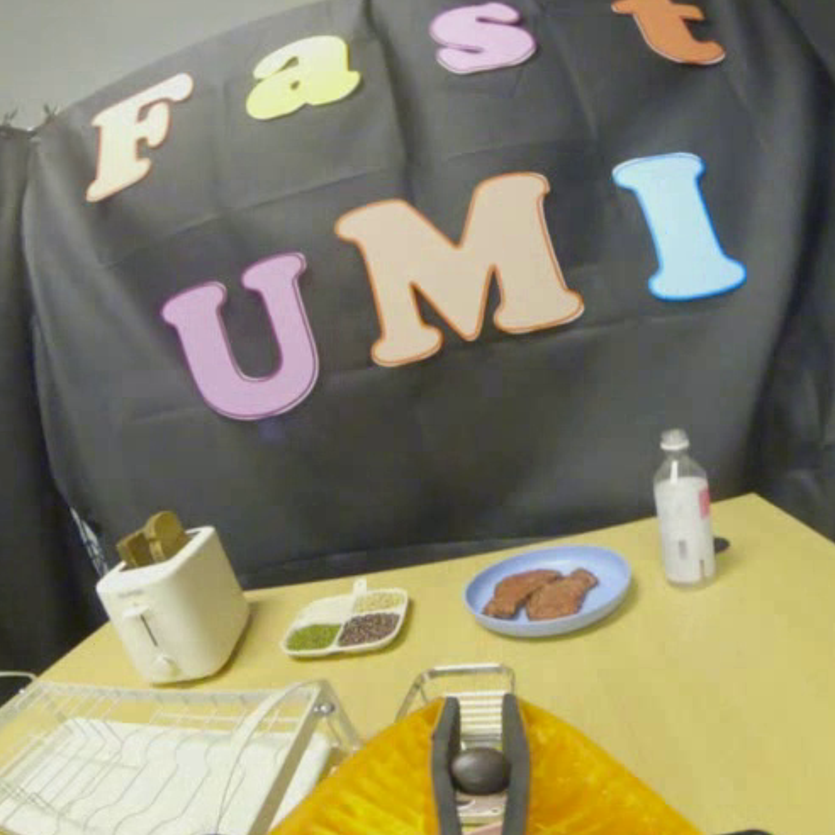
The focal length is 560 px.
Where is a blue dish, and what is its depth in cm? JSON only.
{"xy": [569, 555], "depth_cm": 69.8}
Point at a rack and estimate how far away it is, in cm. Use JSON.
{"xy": [109, 773], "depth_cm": 38.2}
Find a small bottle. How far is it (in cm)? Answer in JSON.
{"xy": [683, 484], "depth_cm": 55.9}
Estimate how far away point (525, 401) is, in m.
0.89
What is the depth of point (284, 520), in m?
0.98
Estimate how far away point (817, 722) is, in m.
0.34
